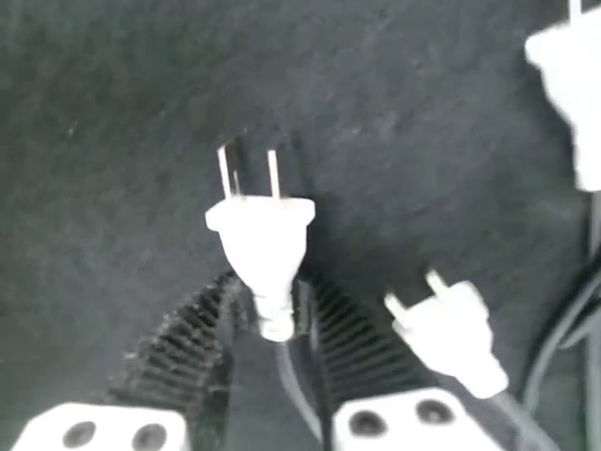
The plug seen at column 262, row 235 sits 10 cm from the camera.
For the spot at pixel column 159, row 253 versus the spot at pixel column 241, row 412, the deeper object is the spot at pixel column 241, row 412.
For the spot at pixel column 350, row 284 versus the spot at pixel column 564, row 78, the deeper object is the spot at pixel column 350, row 284.
From the viewpoint of this photo, the spot at pixel column 279, row 318 is 12 cm away.
The distance separating the plug seen at column 262, row 235 and the spot at pixel column 279, row 318 is roughly 3 cm.
The spot at pixel column 121, row 291 appears at a camera distance of 12 cm.
The spot at pixel column 300, row 205 sits 10 cm from the camera.
The real-world distance between the spot at pixel column 564, row 78 and the spot at pixel column 121, row 291 is approximately 12 cm.
